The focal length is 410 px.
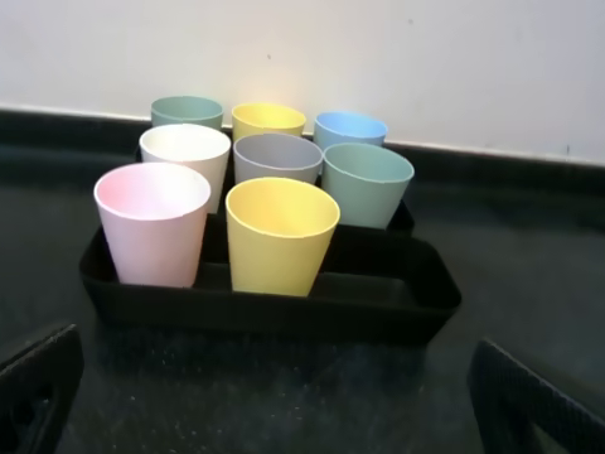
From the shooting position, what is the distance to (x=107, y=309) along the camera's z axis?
260 millimetres

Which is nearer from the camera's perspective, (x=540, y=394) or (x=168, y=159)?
(x=540, y=394)

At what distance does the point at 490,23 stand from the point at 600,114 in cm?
18.5

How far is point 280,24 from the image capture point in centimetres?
42.7

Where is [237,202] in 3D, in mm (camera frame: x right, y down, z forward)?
(-44, -17, 274)

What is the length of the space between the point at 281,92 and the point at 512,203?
12.59 inches

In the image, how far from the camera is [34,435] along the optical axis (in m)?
0.08

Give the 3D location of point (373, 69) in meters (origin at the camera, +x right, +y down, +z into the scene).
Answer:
(0.077, -0.174, 0.463)

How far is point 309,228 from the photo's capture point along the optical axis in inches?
11.69

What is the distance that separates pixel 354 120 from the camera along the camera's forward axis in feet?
1.52

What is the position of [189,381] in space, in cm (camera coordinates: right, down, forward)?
(-7.0, 9.6, 24.7)

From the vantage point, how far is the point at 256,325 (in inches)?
11.03

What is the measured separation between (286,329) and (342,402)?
59mm

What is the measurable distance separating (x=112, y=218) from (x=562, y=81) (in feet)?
1.66

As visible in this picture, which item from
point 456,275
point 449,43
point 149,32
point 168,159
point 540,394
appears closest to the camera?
point 540,394

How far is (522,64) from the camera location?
18.83 inches

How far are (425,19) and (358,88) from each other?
93 millimetres

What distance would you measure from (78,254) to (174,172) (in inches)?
4.81

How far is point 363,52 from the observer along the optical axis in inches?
17.80

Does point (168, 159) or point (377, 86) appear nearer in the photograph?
point (168, 159)

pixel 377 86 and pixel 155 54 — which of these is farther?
pixel 377 86

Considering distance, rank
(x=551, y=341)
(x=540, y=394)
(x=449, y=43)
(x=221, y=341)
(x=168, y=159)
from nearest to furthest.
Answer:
(x=540, y=394) < (x=221, y=341) < (x=168, y=159) < (x=551, y=341) < (x=449, y=43)

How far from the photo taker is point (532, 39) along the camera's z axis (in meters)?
0.47
